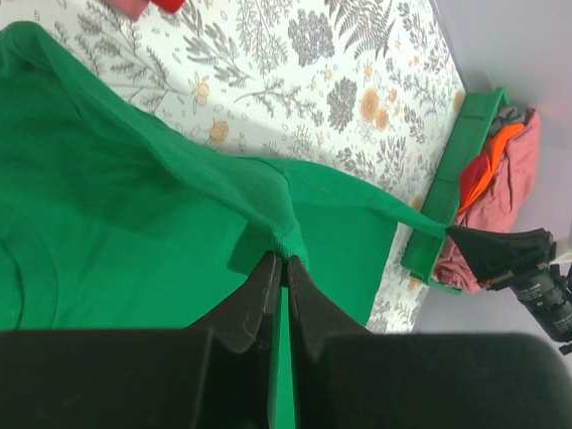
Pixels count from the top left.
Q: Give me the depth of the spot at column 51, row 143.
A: Close to 24.2 centimetres.
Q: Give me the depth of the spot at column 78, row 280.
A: Close to 28.3 centimetres.
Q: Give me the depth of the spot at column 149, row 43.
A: Close to 27.7 centimetres.
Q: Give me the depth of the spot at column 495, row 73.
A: Close to 68.3 centimetres.
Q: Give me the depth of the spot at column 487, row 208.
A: Close to 68.9 centimetres.
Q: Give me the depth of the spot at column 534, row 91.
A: Close to 68.6 centimetres.
